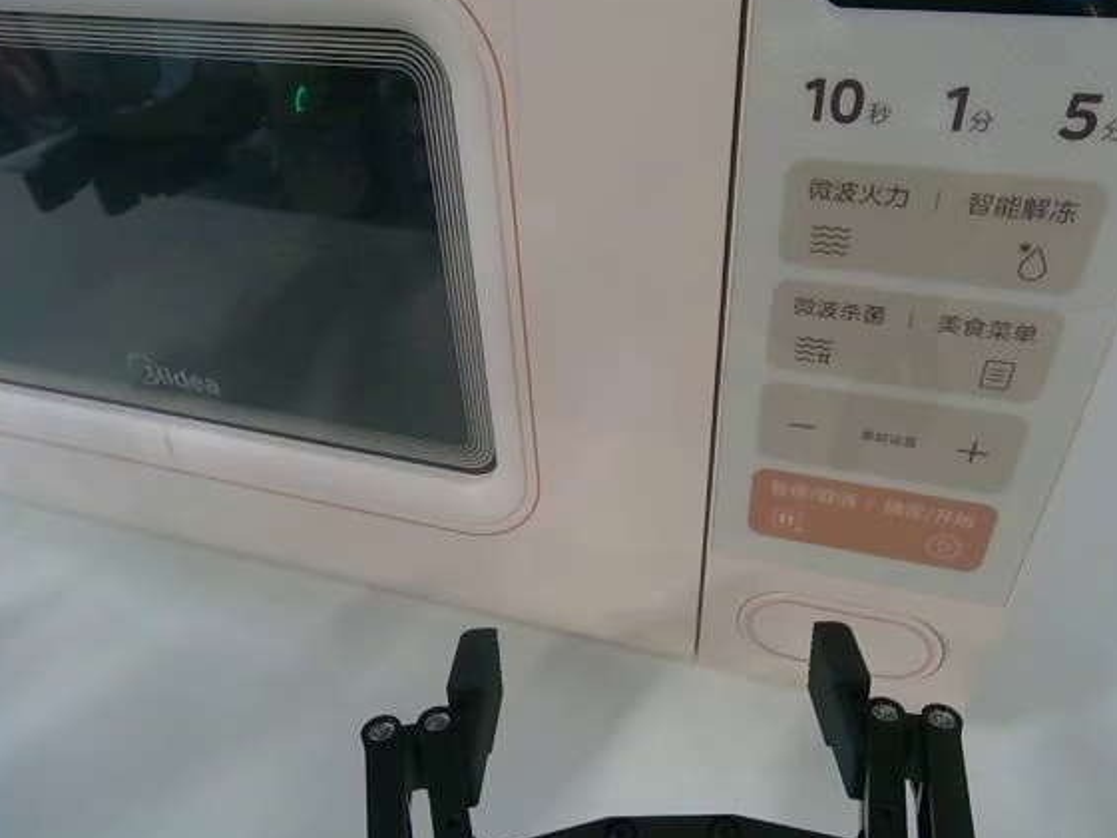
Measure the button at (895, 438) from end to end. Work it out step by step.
True size ≈ 5.8 cm
Edge pixels: (761, 419), (1019, 457)
Size in pixels = sqrt((1019 - 761)^2 + (457 - 419)^2) = 261 px
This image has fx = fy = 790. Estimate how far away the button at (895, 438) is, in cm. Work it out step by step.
Distance = focal length * true size / size in pixels = 790 * 5.8 / 261 = 17.6 cm
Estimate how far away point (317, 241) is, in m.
0.20
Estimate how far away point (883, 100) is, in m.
0.14
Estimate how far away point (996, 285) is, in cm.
15.4
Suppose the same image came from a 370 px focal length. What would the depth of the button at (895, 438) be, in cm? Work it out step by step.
Distance = focal length * true size / size in pixels = 370 * 5.8 / 261 = 8.2 cm
